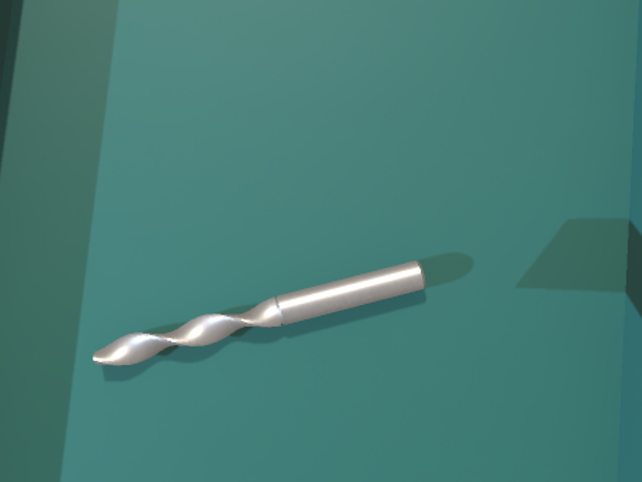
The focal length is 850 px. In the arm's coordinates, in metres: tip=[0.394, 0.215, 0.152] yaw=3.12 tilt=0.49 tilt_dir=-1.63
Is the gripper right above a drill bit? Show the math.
Drill bit: at (270, 313)
Where the gripper would land: (320, 366)
Error right in the image ≈ -0.010 m
Error up in the image ≈ 0.012 m
Image right, in the arm's axes = (cos(yaw), sin(yaw)) = (cos(3.12), sin(3.12)) = (-1.000, 0.022)
Image up, in the arm's axes = (-sin(yaw), cos(yaw)) = (-0.022, -1.000)
Move = error right × image right + error up × image up = -0.010 × (-1.000, 0.022) + 0.012 × (-0.022, -1.000) = (0.010, -0.012) m
New position = tip + move = (0.394, 0.215) + (0.010, -0.012) = (0.404, 0.203) m
Length of the move = √(0.010² + (-0.012)²) = 0.016 m
Lined up (within 0.02 m)? 0.016 < 0.02, so yes
